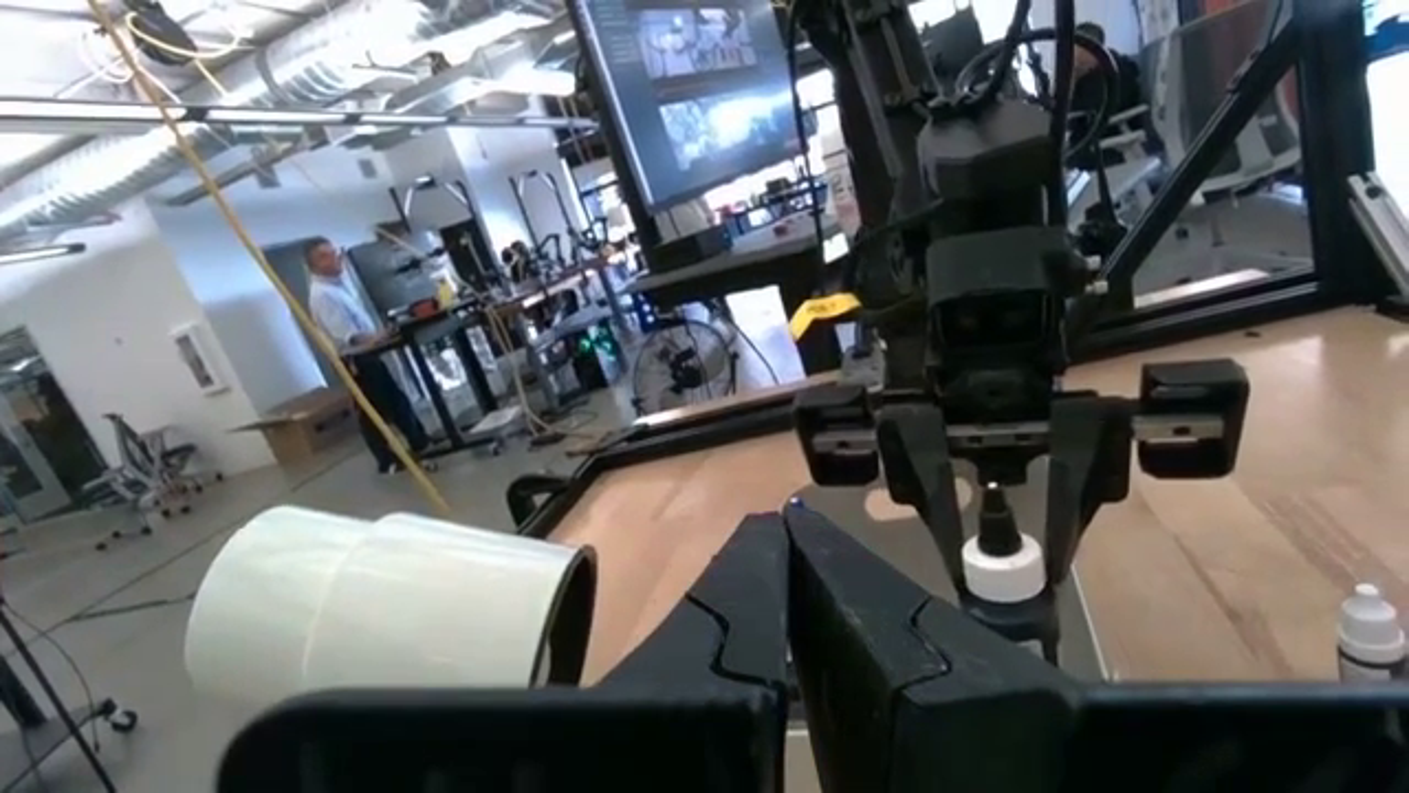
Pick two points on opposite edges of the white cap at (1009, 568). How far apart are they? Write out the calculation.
True span ≈ 2.6 cm
Edge pixels: (965, 570), (1042, 567)
Span in the image = √((1042 − 965)² + (570 − 567)²) = 77 px
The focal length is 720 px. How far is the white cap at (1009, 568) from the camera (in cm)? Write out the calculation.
Distance = focal length × true span ÷ span in the image = 720 × 2.6 ÷ 77 = 24.3 cm
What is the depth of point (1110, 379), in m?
0.62
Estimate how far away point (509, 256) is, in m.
4.94
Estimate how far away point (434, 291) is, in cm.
459.2
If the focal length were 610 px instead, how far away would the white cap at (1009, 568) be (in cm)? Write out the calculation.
Distance = focal length × true span ÷ span in the image = 610 × 2.6 ÷ 77 = 20.6 cm
